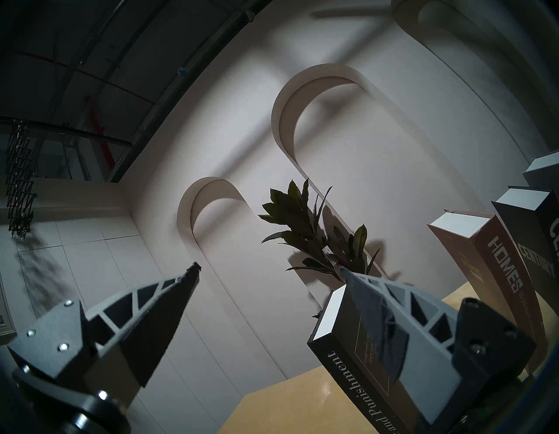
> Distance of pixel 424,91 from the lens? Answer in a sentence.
The distance from the camera to pixel 424,91 is 48.4 in.
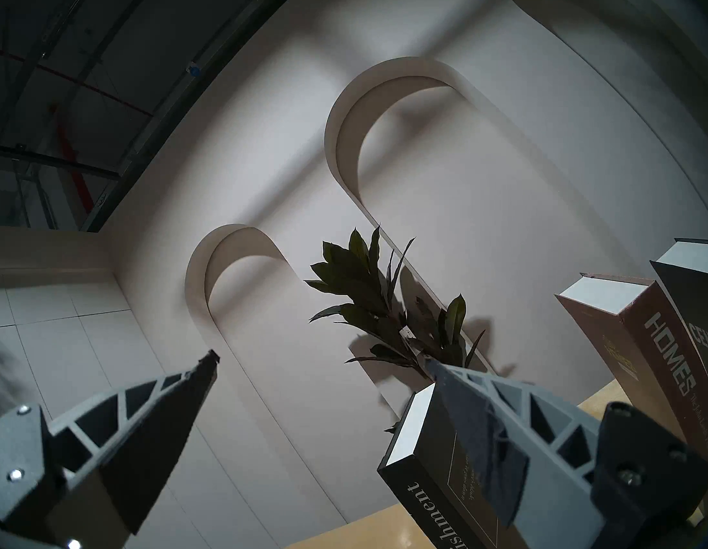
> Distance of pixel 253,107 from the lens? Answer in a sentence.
The distance from the camera to pixel 253,107 is 70.2 in.
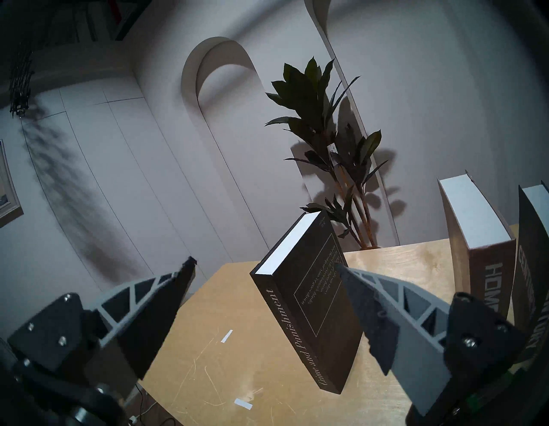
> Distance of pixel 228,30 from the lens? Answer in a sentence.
The distance from the camera to pixel 228,30 is 52.1 in.
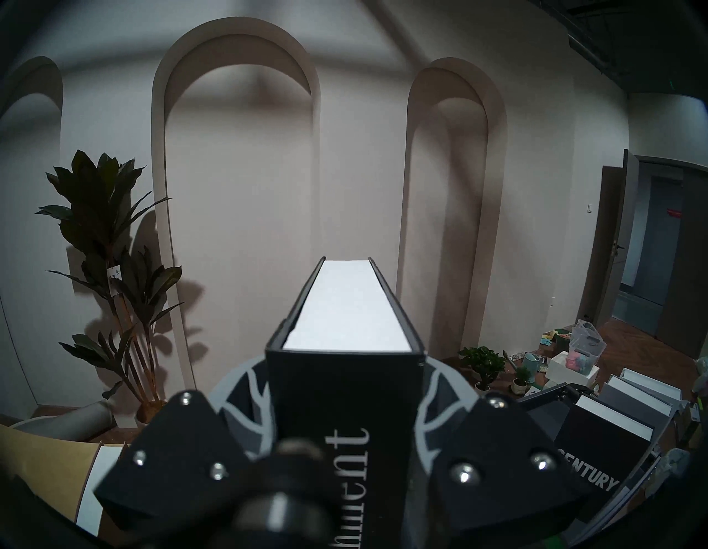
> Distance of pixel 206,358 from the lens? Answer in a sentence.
The distance from the camera to pixel 206,358 is 64.1 in.
